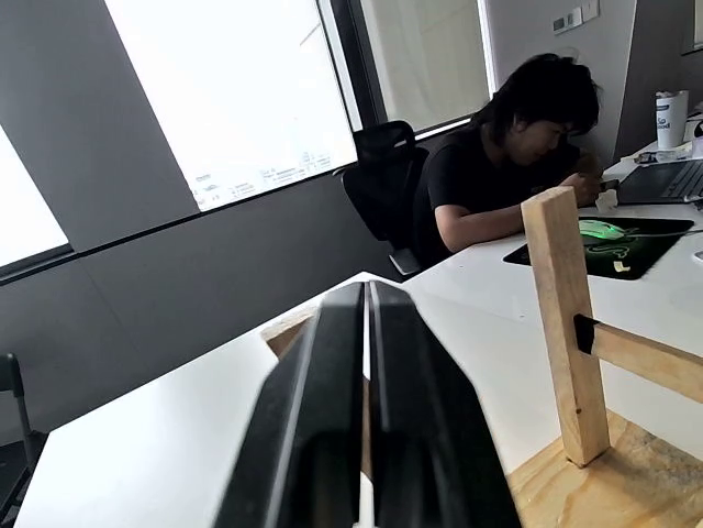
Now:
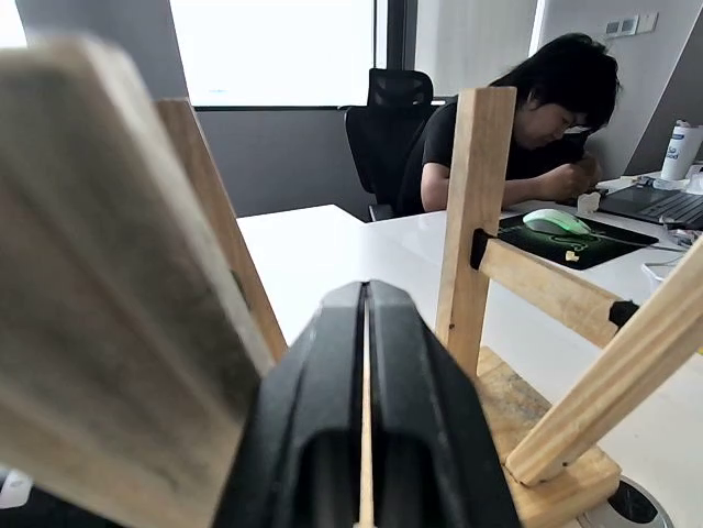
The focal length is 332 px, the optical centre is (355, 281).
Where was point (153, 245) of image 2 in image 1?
out of view
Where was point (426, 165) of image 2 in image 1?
[437, 208]
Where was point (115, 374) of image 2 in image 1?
out of view
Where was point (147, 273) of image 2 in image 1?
out of view
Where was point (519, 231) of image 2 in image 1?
hidden
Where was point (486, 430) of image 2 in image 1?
on the gripper
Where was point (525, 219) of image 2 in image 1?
hidden
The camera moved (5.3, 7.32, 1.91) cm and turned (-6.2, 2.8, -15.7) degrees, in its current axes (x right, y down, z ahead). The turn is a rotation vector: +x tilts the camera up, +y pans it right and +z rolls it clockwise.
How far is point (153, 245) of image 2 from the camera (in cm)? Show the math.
Match in image 1: out of view, so can't triangulate
Estimated depth ≈ 5.8 cm
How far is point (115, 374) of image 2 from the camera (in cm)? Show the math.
Match in image 1: out of view, so can't triangulate
Estimated depth ≈ 6.2 cm
